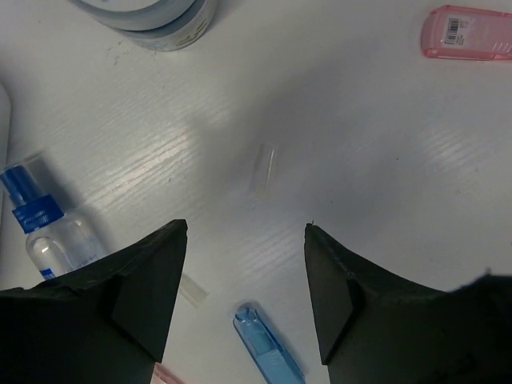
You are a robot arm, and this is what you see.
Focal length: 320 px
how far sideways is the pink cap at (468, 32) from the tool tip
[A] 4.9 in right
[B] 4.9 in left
[A]
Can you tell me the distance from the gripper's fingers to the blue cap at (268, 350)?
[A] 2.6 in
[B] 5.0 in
[B]
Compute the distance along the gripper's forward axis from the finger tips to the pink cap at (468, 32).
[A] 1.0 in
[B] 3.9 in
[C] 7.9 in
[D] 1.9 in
[B]
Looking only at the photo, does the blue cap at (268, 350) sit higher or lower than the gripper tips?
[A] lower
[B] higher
[A]
